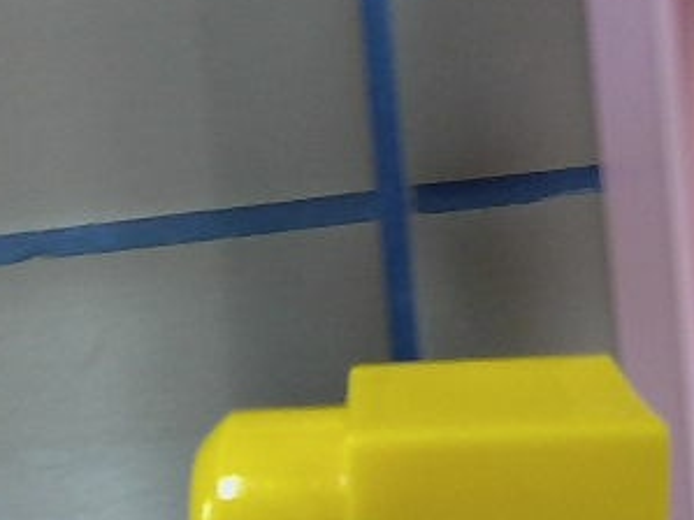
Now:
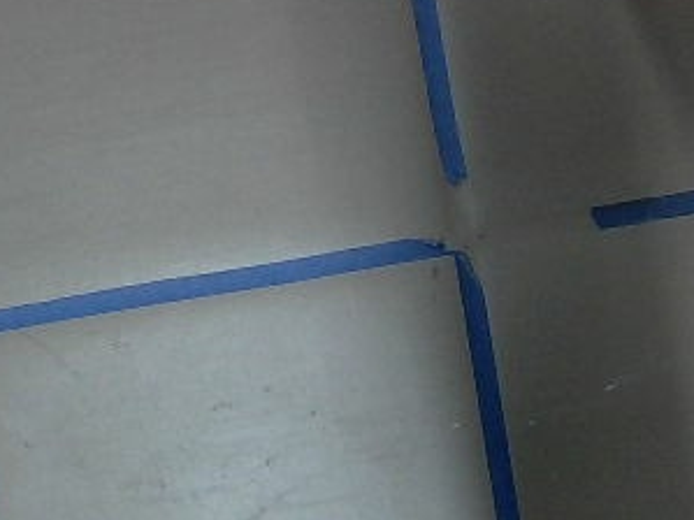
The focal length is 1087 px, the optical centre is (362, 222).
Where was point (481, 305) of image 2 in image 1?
out of view
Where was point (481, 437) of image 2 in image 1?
out of view
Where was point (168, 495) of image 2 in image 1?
out of view
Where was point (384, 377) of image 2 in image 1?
out of view
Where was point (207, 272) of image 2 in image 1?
out of view
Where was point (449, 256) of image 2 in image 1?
out of view
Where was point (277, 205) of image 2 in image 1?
out of view
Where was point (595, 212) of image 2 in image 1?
out of view
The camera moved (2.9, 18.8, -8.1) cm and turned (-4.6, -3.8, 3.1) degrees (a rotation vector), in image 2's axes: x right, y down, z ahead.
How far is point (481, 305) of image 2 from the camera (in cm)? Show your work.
In image 1: out of view, so can't triangulate
Depth ≈ 47.8 cm
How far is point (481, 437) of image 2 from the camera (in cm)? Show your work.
In image 1: out of view, so can't triangulate
Depth ≈ 48.5 cm
